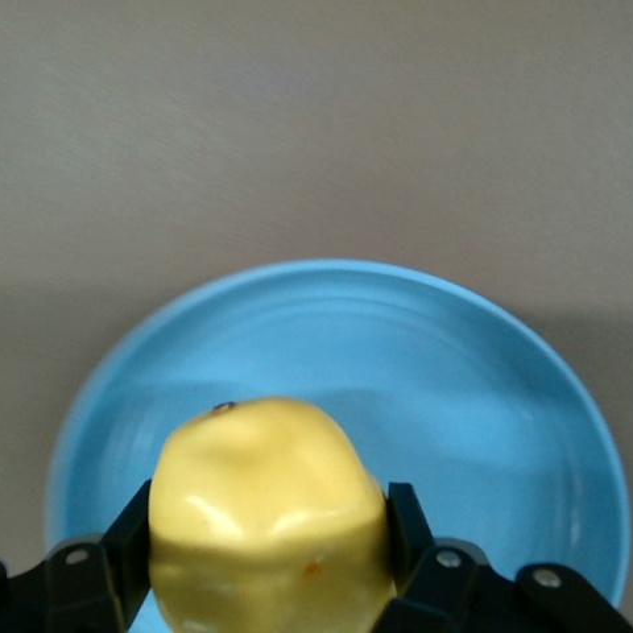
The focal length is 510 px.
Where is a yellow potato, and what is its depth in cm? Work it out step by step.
Pixel: (267, 507)
Opposite edges: (149, 515), (385, 515)
Size in the image = 385 - 149 = 236 px
True size: about 5.9 cm
Distance = focal length * true size / size in the image = 510 * 5.9 / 236 = 12.8 cm
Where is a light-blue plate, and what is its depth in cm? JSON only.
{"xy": [445, 383], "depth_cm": 17.9}
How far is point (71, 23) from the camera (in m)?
0.172
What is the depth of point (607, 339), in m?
0.181
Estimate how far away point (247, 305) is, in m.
0.174
